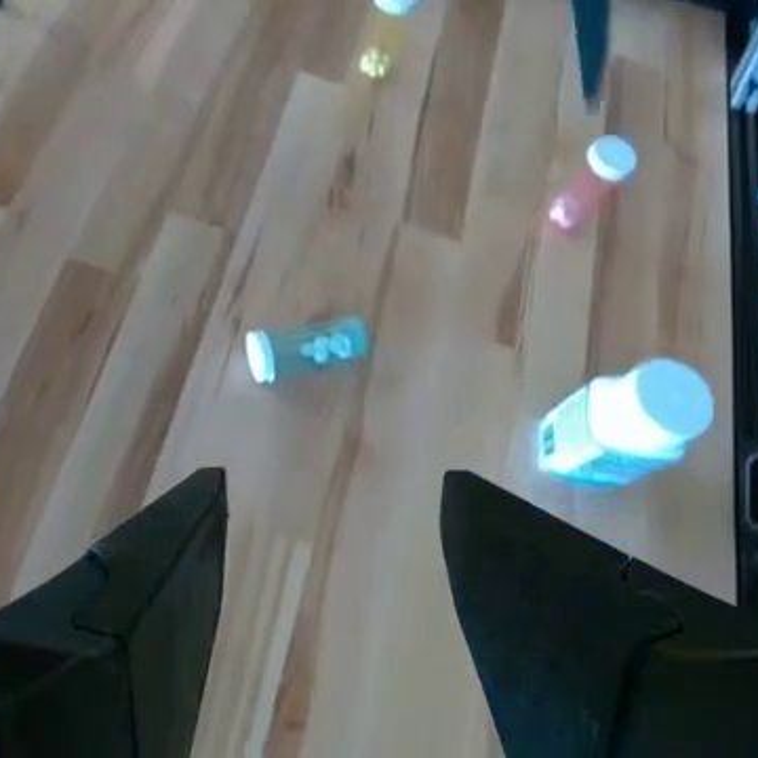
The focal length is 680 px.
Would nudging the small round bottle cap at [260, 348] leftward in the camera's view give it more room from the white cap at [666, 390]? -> yes
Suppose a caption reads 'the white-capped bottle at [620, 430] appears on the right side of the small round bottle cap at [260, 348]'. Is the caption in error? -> no
